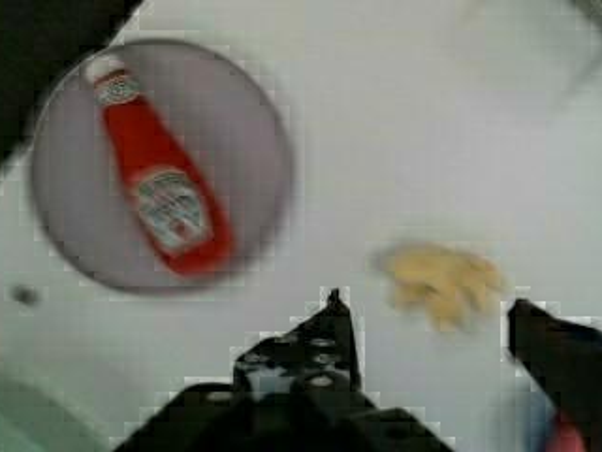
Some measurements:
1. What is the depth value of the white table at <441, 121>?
roughly 54.3cm
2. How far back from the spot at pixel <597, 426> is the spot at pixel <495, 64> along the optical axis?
roughly 40.6cm
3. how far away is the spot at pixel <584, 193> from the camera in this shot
roughly 52.4cm
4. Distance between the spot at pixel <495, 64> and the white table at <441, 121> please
roughly 7.1cm
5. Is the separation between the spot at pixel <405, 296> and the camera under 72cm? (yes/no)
yes
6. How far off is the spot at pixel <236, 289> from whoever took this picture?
roughly 54.0cm
